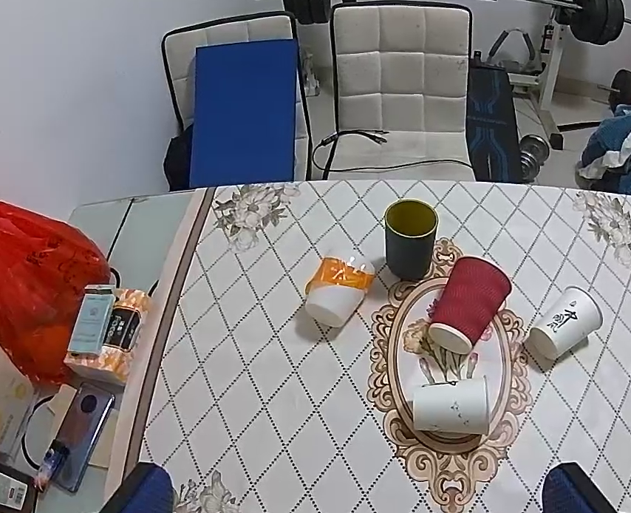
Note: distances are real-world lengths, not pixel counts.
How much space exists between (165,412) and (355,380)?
10.31 inches

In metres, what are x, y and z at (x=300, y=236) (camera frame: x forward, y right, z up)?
(0.729, -0.024, 0.032)

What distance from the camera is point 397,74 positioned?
4.123 feet

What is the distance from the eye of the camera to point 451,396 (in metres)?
0.468

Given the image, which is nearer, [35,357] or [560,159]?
[35,357]

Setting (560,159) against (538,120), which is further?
(538,120)

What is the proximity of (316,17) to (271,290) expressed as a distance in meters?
1.552

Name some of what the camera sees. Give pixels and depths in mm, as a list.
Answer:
- red plastic bag (12, 275): 550 mm
- orange-and-white cup (339, 287): 579 mm
- red ribbed cup (468, 302): 537 mm
- plain white cup (450, 406): 462 mm
- phone (83, 430): 551 mm

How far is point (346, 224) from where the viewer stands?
0.734 m

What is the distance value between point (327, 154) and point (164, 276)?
0.787m

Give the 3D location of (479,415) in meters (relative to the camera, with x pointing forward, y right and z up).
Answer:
(0.448, 0.179, -0.169)

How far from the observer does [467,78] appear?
48.09 inches

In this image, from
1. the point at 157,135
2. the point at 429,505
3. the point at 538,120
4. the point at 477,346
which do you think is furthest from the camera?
the point at 538,120

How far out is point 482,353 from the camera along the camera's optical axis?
0.561 metres

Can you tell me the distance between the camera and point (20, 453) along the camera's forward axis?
21.46 inches

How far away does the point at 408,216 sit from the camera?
614 millimetres

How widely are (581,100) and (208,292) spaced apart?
2511 millimetres

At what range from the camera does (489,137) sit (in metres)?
1.749
